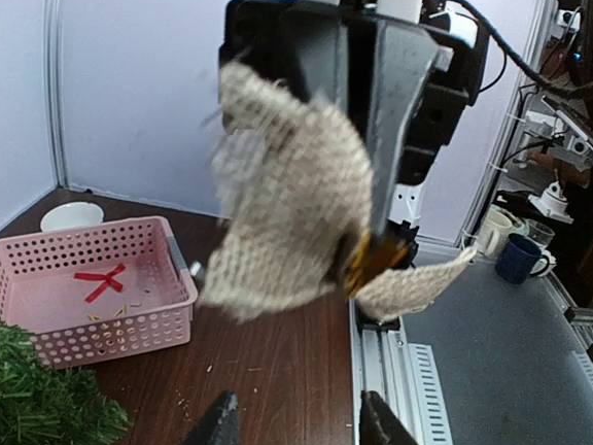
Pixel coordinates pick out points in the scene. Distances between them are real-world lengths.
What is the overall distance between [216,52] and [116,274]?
1.482ft

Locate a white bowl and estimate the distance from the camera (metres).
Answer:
(72,216), 0.540 metres

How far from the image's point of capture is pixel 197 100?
2.172 feet

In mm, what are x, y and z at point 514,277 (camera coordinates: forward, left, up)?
(653, -478, -119)

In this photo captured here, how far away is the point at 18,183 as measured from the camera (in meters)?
0.60

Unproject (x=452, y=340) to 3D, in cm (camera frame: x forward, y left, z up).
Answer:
(49.9, -25.2, -18.9)

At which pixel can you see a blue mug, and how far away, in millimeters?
(523,260), 629 millimeters

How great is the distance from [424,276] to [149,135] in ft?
2.42

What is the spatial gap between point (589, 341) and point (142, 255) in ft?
2.92

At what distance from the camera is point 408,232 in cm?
47.4

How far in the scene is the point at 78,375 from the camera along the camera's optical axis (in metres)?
0.20

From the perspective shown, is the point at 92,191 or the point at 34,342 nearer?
the point at 34,342

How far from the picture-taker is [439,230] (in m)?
0.76

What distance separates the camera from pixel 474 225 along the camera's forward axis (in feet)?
2.38

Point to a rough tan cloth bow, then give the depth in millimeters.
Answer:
(287, 218), 60 millimeters

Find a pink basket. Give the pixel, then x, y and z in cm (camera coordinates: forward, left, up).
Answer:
(82, 240), at (47.4, 33.5, -2.7)

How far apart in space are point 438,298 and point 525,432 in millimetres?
290

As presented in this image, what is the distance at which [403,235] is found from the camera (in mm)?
477

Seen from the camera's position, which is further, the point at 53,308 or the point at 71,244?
the point at 71,244

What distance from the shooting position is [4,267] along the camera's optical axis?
1.329 ft

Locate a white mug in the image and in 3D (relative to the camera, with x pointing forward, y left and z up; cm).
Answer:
(493, 233), at (71.1, -45.4, -2.4)

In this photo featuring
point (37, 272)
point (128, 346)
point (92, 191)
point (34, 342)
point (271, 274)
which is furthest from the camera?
point (92, 191)
